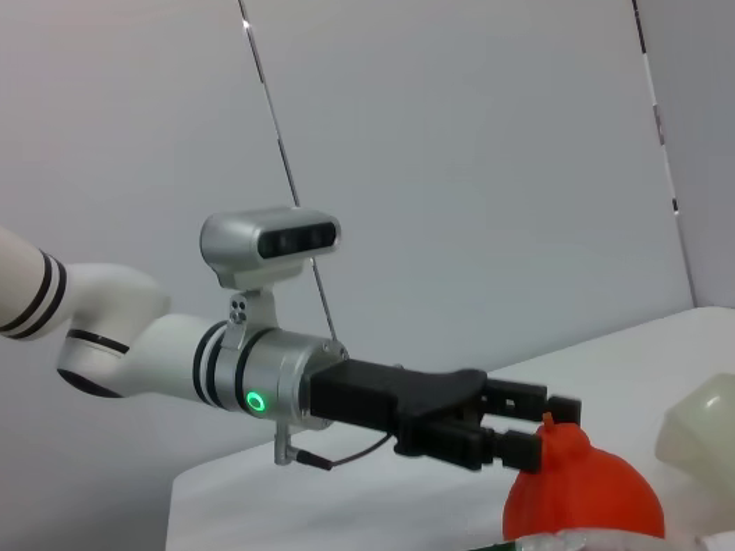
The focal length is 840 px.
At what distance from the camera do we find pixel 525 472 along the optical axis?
429 mm

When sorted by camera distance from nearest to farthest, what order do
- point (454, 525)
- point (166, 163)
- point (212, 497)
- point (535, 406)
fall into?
point (535, 406), point (454, 525), point (212, 497), point (166, 163)

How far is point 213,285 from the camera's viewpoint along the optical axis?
831 millimetres

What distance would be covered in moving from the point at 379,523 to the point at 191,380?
6.29 inches

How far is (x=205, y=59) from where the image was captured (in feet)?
2.648

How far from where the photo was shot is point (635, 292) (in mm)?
921

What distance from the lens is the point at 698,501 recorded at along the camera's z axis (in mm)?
481

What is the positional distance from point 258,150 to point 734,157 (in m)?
0.462

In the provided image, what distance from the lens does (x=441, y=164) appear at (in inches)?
33.98

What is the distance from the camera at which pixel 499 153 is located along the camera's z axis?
34.41 inches

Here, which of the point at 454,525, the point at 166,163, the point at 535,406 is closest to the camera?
the point at 535,406

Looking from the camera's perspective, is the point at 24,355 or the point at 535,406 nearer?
the point at 535,406

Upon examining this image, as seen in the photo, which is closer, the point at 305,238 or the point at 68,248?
the point at 305,238

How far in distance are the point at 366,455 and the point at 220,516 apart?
130mm

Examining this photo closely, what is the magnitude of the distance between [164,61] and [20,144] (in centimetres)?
14.8

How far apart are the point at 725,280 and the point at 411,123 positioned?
371 millimetres

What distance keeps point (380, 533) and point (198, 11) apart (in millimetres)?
512

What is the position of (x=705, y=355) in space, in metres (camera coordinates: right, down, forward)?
(0.306, 0.073, 0.753)

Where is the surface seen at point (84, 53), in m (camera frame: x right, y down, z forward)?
(-0.254, -0.199, 0.784)

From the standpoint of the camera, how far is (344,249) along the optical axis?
2.795 feet

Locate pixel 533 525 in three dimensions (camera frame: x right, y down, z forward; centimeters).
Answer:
(8.2, 12.3, 40.9)

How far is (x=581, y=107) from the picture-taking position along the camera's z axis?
886 millimetres
